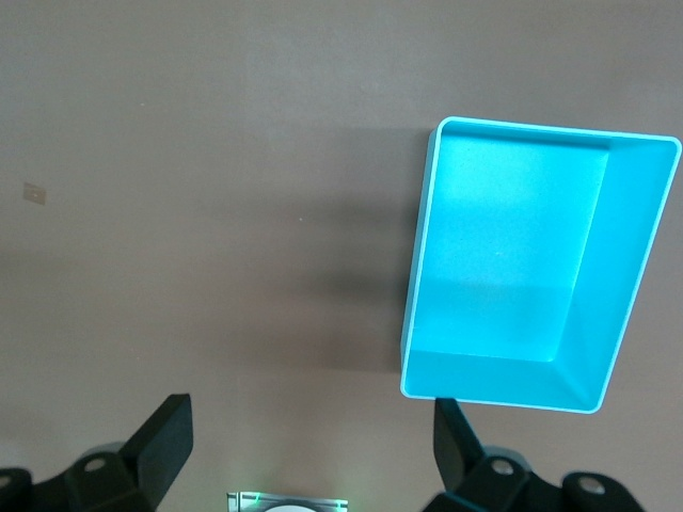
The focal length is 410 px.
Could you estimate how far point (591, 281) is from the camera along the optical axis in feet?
1.691

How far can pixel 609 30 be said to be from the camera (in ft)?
1.523

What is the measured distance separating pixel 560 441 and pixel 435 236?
378 millimetres

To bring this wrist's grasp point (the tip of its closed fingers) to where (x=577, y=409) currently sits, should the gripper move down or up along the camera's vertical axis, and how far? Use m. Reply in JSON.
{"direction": "down", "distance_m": 0.120}

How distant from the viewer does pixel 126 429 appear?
2.089ft

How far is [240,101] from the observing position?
498 mm

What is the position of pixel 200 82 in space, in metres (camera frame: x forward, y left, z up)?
(0.493, 0.173, 0.211)

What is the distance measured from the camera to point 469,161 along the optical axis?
1.668ft

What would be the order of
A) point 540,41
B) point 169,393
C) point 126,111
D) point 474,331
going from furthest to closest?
1. point 169,393
2. point 474,331
3. point 126,111
4. point 540,41

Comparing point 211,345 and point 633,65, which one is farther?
point 211,345

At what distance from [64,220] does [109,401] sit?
28.1cm

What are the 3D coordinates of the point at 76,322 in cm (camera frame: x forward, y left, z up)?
(58.8, 38.5, -9.3)

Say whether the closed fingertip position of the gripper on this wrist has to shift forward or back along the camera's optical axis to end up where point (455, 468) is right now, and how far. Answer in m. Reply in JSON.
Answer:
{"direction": "back", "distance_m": 0.044}

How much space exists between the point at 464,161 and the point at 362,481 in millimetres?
509

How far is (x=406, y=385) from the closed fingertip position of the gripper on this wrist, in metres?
0.368

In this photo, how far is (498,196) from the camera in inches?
20.45

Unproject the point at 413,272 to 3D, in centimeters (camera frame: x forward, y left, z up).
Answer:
(51.0, -8.6, -1.8)

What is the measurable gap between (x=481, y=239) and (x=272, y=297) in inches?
11.39

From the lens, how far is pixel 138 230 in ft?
1.796

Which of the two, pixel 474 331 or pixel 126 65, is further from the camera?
pixel 474 331

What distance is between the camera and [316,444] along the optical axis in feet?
2.077

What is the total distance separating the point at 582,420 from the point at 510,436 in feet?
0.349

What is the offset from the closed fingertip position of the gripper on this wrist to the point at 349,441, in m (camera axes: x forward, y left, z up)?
(0.466, -0.019, -0.221)

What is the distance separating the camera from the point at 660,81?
0.477 m

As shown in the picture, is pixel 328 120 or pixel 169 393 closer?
pixel 328 120

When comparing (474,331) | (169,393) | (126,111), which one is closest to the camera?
(126,111)

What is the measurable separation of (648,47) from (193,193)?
567 mm
